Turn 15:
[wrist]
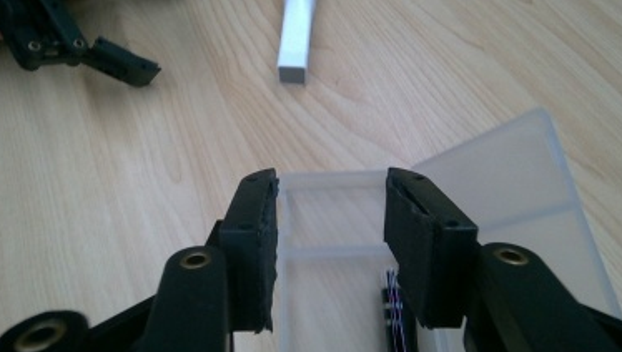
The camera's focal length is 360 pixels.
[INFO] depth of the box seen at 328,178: 8.6 inches
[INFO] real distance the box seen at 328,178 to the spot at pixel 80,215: 5.8 inches
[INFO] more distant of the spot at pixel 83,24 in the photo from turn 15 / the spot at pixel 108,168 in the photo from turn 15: the spot at pixel 83,24 in the photo from turn 15
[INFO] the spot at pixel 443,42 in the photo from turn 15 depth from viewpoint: 10.3 inches
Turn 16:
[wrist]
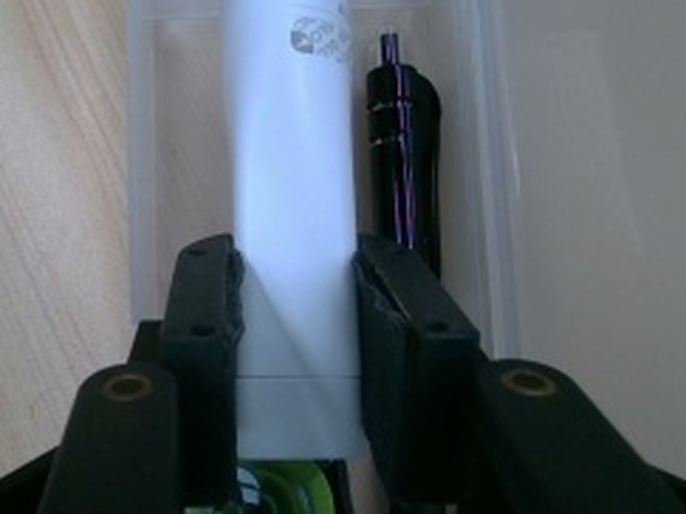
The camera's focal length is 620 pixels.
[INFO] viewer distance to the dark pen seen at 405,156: 5.5 inches
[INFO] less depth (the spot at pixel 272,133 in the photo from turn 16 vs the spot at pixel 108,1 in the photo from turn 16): the spot at pixel 272,133 in the photo from turn 16
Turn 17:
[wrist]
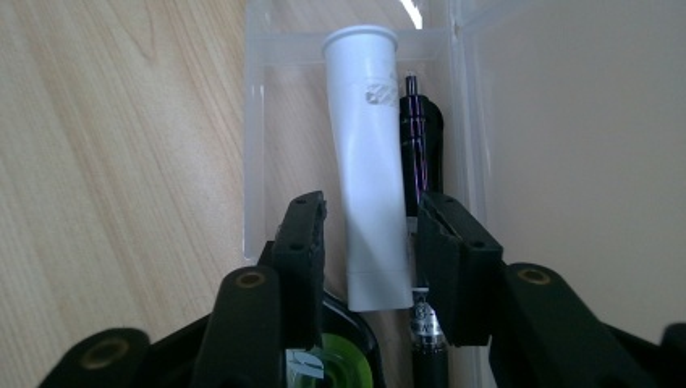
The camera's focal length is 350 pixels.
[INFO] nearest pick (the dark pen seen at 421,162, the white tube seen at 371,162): the white tube
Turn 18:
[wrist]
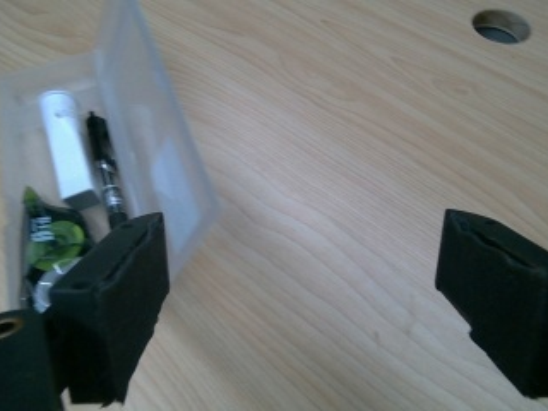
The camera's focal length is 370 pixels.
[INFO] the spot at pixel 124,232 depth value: 3.4 inches
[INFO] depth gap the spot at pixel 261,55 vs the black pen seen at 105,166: 2.7 inches
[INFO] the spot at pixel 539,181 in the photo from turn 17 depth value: 5.2 inches
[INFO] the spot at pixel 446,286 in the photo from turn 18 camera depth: 3.7 inches
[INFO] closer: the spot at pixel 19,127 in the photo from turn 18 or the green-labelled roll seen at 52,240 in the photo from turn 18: the green-labelled roll seen at 52,240 in the photo from turn 18
